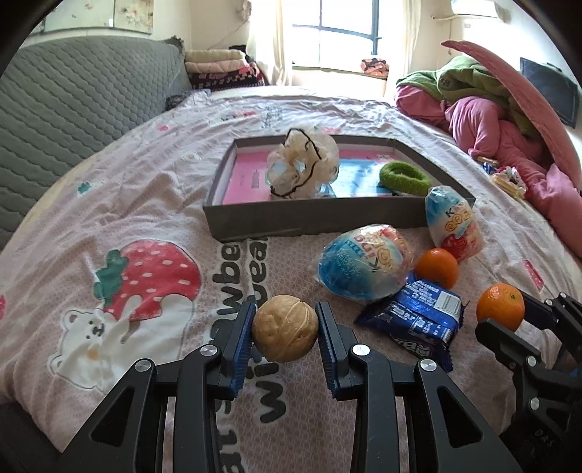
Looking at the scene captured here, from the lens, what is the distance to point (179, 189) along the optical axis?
27.6cm

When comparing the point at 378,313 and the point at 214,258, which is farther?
the point at 214,258

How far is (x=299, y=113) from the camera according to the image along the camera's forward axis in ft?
1.921

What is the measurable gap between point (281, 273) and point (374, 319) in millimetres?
77

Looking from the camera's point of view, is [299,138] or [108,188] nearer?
[299,138]

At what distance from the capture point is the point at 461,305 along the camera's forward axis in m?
0.123

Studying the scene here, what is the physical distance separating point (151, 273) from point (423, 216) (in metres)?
0.261

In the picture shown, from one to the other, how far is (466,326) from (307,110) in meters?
0.714

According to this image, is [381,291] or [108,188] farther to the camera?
[108,188]

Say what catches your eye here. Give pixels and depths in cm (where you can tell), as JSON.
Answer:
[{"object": "grey box", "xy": [291, 222], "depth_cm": 19.5}, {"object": "green hair tie", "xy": [402, 178]}, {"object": "cream scrunchie", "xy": [301, 167], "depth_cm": 23.4}, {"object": "tan walnut", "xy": [284, 328], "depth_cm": 9.6}]

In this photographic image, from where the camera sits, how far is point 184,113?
2.038 feet

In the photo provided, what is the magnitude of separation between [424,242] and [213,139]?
41.1 cm

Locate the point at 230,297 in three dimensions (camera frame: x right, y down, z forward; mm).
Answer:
(-41, 34, 154)

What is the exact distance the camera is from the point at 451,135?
618 millimetres

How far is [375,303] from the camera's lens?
0.465 feet

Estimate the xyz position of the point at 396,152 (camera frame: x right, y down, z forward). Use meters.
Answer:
(0.204, -0.182, 0.358)

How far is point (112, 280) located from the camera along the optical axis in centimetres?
15.9

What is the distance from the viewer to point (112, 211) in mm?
240
